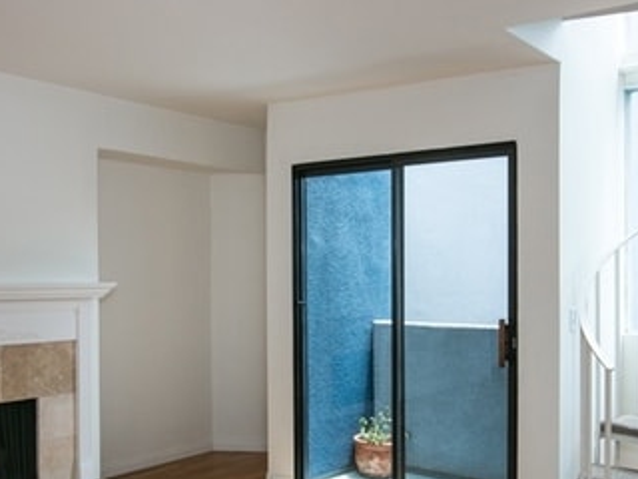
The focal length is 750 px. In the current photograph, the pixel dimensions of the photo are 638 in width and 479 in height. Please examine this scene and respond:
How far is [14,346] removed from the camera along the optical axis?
4110 mm

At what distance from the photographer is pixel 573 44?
12.5 feet

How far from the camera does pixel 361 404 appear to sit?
4411 mm

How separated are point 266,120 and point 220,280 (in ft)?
4.48

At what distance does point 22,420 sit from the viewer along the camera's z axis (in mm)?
4191

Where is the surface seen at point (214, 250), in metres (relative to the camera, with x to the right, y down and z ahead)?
(-0.81, 0.09, 5.89)

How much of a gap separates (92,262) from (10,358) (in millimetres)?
738

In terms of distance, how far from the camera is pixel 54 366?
169 inches

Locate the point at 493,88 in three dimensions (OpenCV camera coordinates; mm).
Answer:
(895, -766, 3828)

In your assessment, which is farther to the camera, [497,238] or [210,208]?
[210,208]

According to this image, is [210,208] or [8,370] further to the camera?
[210,208]

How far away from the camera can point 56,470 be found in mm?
4279

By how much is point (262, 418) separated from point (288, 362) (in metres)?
1.29

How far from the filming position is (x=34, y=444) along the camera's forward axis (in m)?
4.21

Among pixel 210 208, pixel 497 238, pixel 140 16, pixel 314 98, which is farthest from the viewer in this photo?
pixel 210 208

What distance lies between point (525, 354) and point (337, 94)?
1.85m

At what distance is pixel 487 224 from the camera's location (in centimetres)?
389

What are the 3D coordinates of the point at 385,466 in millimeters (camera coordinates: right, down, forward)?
(399, 1348, 4360)

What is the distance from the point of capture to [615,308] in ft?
14.1

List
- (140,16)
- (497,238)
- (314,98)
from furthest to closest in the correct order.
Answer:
(314,98)
(497,238)
(140,16)

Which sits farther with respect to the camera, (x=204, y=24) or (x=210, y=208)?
(x=210, y=208)

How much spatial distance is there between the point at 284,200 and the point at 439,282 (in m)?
1.18

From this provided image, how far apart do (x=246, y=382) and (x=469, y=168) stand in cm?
273
